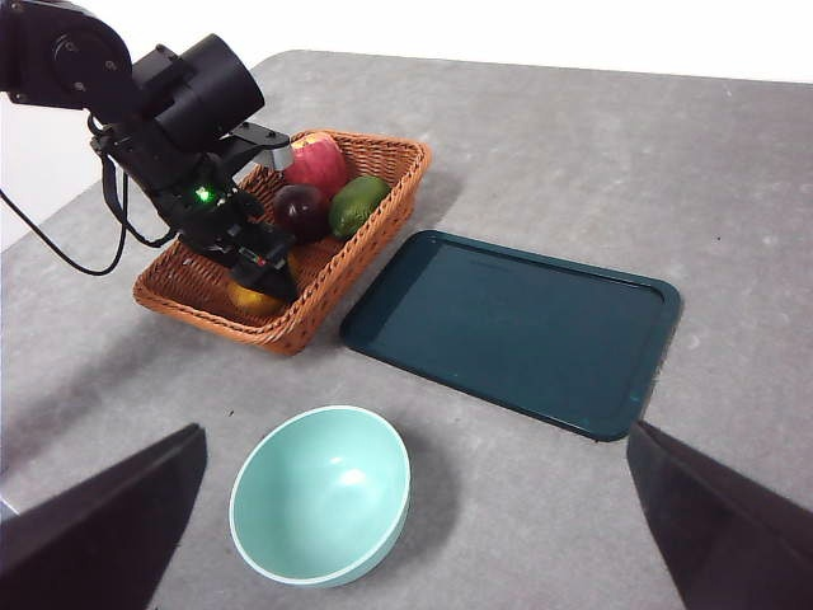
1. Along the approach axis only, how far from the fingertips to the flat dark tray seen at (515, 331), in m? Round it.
~0.34 m
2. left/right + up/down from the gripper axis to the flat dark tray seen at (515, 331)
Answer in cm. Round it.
right by 8 cm / down by 13 cm
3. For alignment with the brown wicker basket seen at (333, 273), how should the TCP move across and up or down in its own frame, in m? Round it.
left by 0.07 m / down by 0.08 m
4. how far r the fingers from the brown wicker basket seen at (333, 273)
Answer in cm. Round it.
~39 cm
